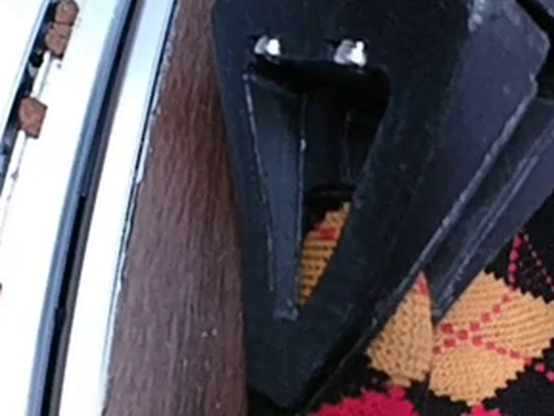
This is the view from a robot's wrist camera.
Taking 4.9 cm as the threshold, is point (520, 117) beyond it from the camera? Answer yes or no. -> Yes
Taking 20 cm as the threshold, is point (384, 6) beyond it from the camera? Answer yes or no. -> No
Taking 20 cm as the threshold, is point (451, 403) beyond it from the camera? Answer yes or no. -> No
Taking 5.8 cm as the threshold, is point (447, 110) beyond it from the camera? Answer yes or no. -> Yes
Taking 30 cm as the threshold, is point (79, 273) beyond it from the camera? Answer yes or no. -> No
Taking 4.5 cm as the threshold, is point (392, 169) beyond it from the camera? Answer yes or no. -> Yes
